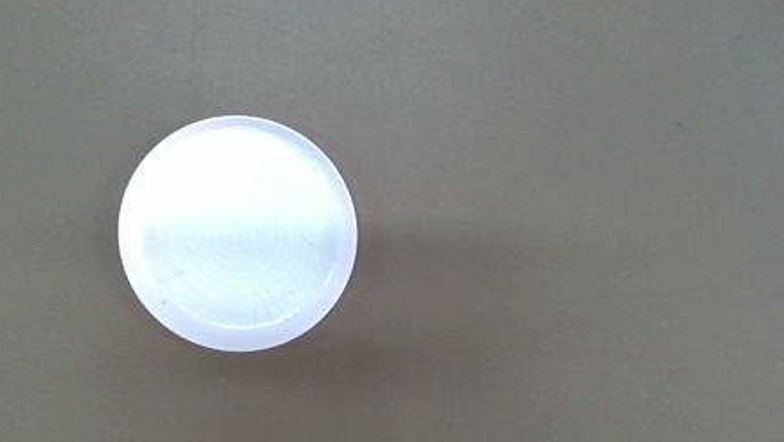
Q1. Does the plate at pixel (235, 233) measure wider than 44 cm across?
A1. Nope.

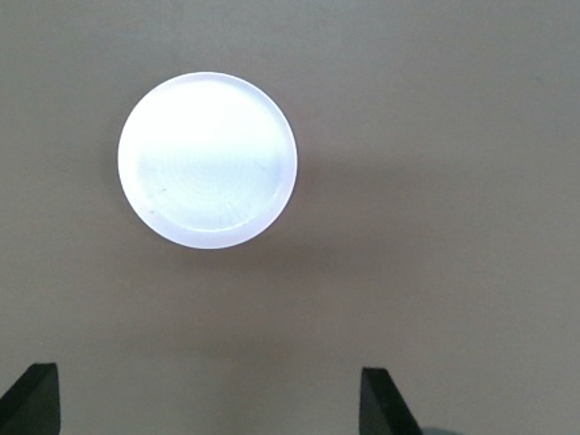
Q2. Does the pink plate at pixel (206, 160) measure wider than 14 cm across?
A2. Yep.

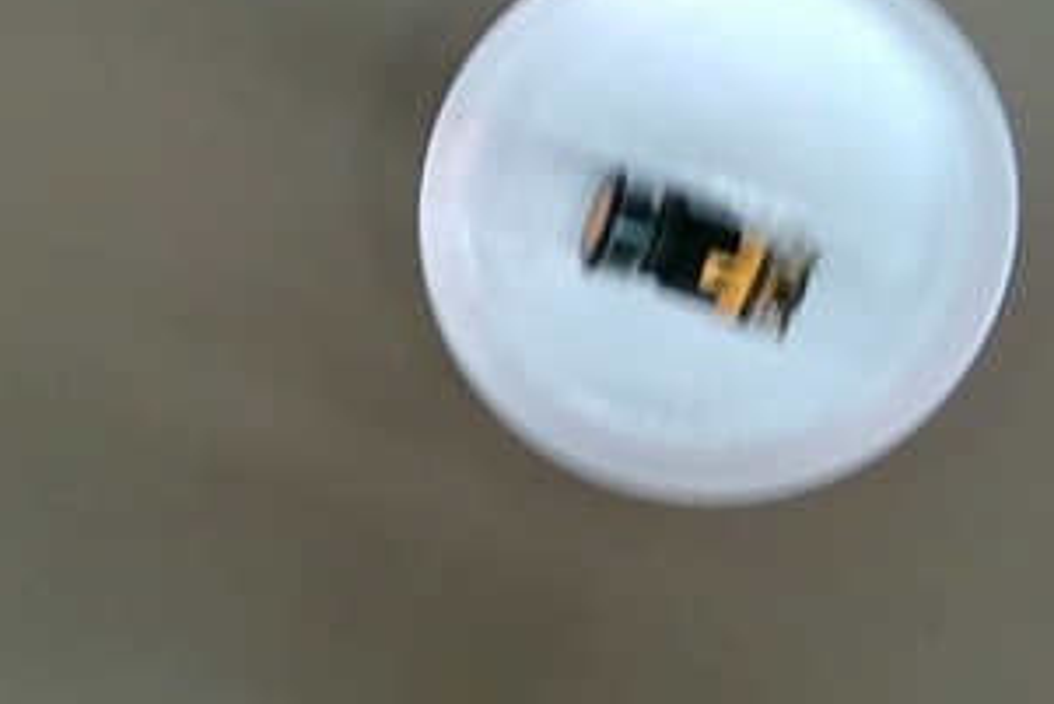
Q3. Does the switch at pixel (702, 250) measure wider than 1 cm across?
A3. Yep.

